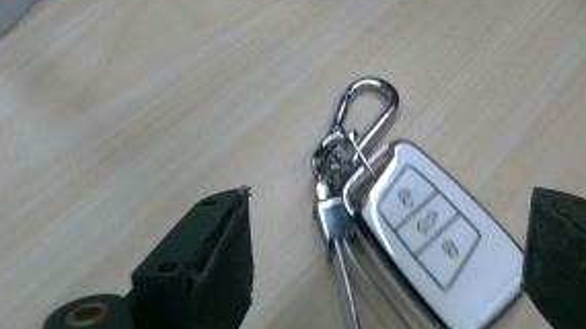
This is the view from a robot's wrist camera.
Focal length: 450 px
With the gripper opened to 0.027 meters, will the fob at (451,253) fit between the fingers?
no
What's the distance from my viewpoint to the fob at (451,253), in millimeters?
roughly 141 millimeters
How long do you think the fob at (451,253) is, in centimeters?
roughly 6.4 centimeters
